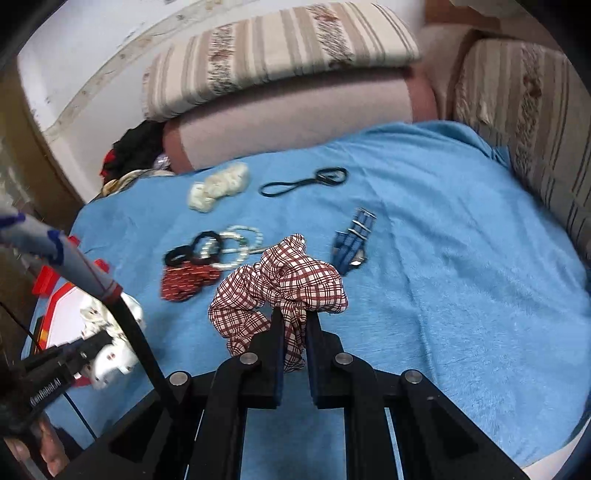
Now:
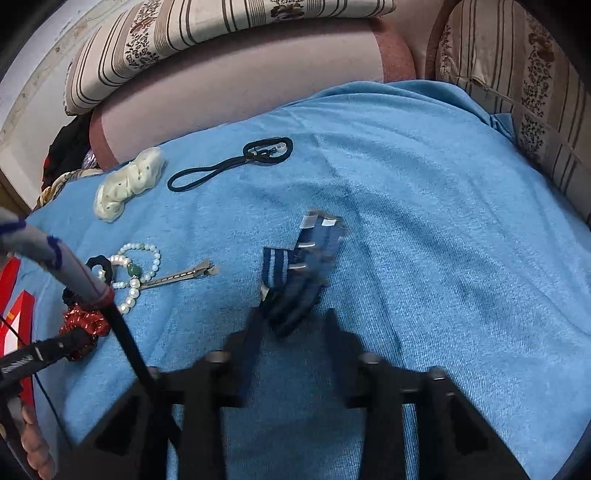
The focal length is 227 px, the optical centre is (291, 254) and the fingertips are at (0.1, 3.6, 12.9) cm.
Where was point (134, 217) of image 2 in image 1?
[230, 210]
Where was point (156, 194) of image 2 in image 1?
[248, 196]
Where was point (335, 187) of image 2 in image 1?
[375, 202]
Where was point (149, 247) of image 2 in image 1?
[252, 229]
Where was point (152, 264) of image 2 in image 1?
[256, 239]
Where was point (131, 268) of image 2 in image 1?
[242, 240]
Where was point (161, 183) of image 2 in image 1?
[249, 189]
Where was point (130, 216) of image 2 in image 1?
[225, 210]
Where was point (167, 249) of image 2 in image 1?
[266, 231]
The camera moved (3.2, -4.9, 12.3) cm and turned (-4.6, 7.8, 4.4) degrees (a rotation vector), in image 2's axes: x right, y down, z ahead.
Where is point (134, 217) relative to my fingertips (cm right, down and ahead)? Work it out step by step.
Match in image 1: (230, 210)
Lens distortion: too large to triangulate
Depth by eye ≈ 22.8 cm
Right of the camera ≈ -19.4 cm
Down from the camera ≈ -4.6 cm
Offset = (right, down, depth) - fingertips = (-19.4, -4.6, 22.8) - (0.1, 3.6, 12.9) = (-19.5, -8.2, 9.9) cm
Is that point where the fingertips would close? no
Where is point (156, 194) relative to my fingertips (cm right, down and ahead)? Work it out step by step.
Match in image 1: (248, 196)
Lens distortion: too large to triangulate
Depth by eye ≈ 24.1 cm
Right of the camera ≈ -17.0 cm
Down from the camera ≈ -7.5 cm
Offset = (right, down, depth) - fingertips = (-17.0, -7.5, 24.1) - (0.1, 3.6, 12.9) = (-17.1, -11.1, 11.2) cm
Is that point where the fingertips would close? no
